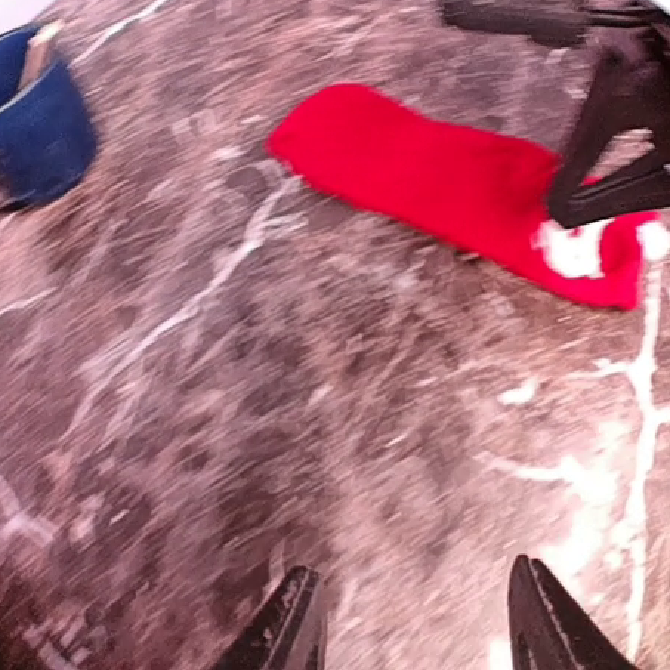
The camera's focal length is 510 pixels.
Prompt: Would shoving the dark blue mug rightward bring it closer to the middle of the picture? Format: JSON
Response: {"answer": "yes"}

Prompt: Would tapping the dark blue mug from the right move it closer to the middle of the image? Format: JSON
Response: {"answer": "no"}

